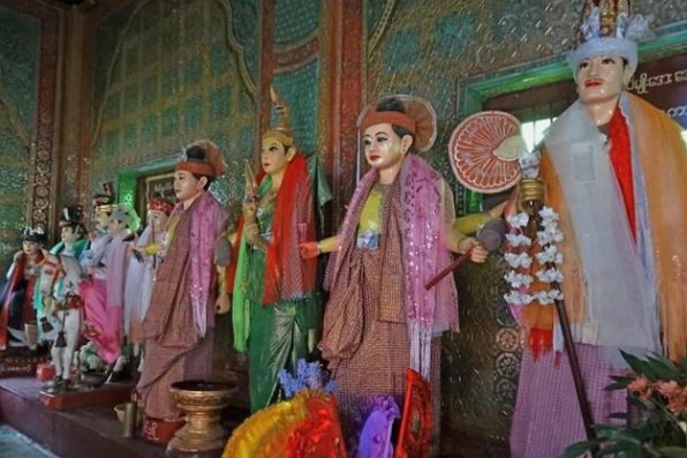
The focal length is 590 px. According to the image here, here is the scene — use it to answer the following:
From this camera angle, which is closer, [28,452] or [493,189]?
[493,189]

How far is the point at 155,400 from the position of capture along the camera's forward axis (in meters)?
2.99

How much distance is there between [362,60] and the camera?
3233 mm

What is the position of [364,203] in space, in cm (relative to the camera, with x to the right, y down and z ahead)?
(9, -11, 248)

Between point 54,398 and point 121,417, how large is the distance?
2.48 ft

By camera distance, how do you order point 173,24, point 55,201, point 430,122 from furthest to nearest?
1. point 55,201
2. point 173,24
3. point 430,122

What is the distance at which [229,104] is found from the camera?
4.14 meters

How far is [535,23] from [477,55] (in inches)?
11.6

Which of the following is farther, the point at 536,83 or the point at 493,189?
the point at 536,83

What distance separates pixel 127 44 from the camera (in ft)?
17.5

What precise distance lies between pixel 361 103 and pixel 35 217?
392 cm

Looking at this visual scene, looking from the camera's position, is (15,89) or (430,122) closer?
(430,122)

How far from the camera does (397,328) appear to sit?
2.34 meters

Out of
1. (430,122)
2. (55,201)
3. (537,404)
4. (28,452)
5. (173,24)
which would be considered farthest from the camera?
(55,201)

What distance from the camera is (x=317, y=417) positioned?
6.62 feet

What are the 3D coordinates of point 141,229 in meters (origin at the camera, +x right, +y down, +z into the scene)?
(-1.66, 0.00, 4.86)

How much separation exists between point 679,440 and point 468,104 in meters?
1.78

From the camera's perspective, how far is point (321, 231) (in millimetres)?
2985

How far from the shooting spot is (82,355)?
13.9ft

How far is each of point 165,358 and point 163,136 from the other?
2282 mm

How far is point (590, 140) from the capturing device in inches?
75.8

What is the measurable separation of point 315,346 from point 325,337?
1.40ft

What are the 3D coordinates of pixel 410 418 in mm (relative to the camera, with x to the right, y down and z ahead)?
(235, 658, 2057)
